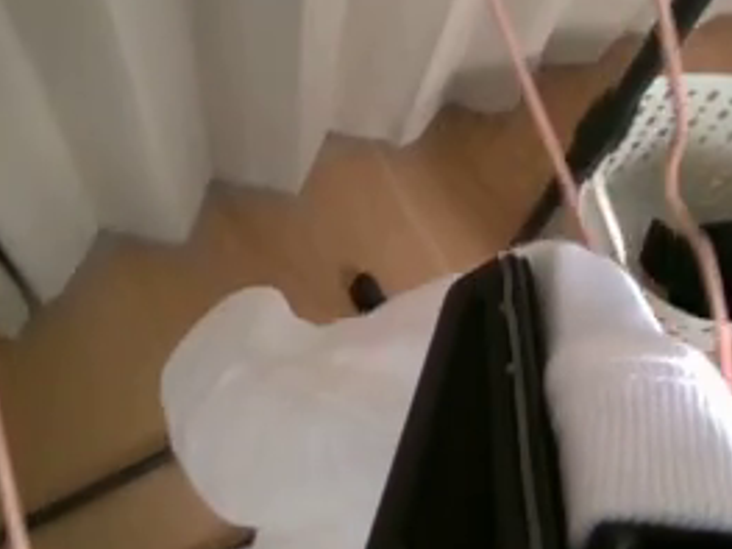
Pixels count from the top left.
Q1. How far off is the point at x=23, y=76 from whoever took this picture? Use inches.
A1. 38.5 in

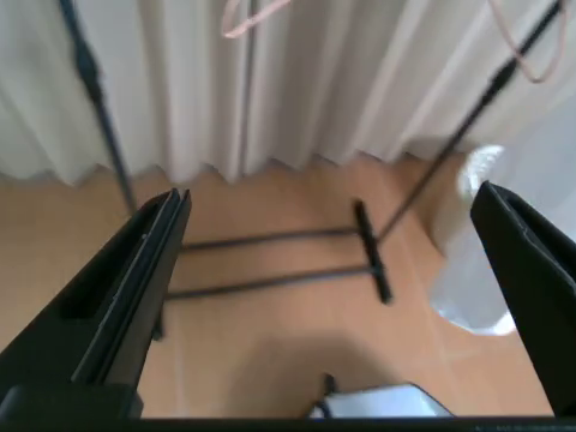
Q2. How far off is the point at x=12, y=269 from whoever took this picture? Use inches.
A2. 47.2 in

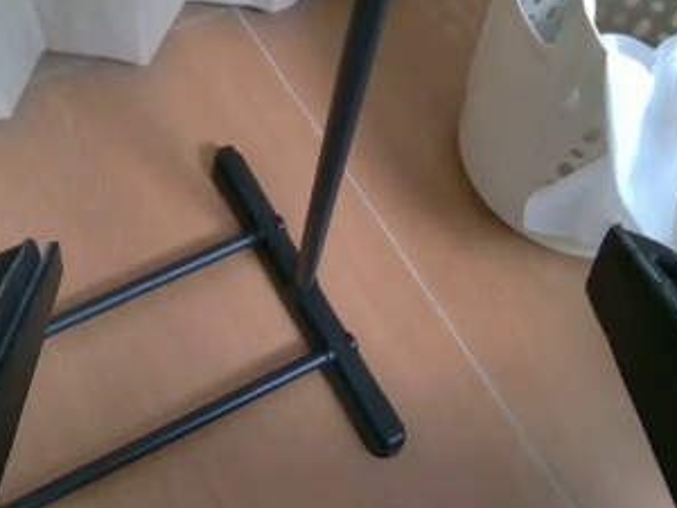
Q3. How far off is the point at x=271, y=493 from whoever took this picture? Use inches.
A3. 29.1 in

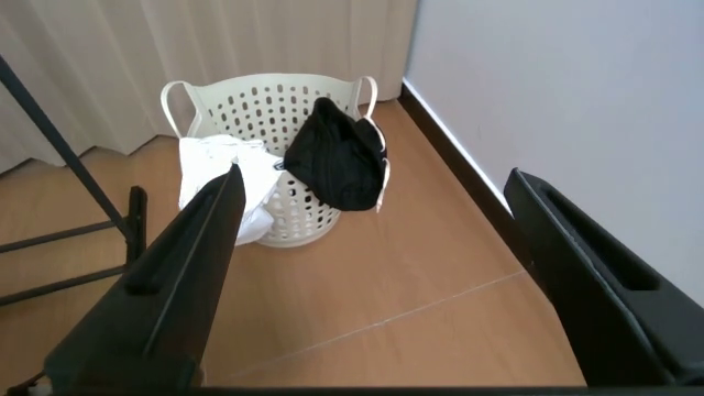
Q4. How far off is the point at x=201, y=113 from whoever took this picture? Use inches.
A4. 33.4 in

